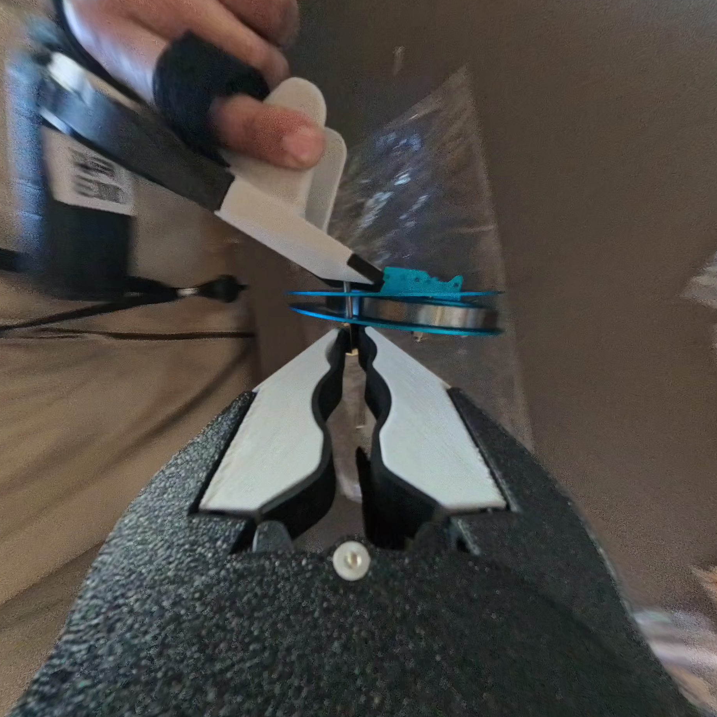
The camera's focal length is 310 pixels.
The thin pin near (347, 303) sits 134 mm from the camera.
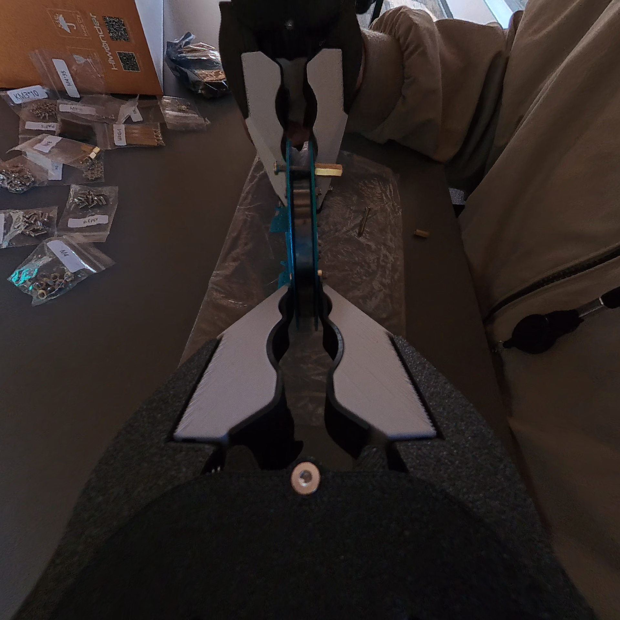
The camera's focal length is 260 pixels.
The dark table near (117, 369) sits 180 mm from the camera.
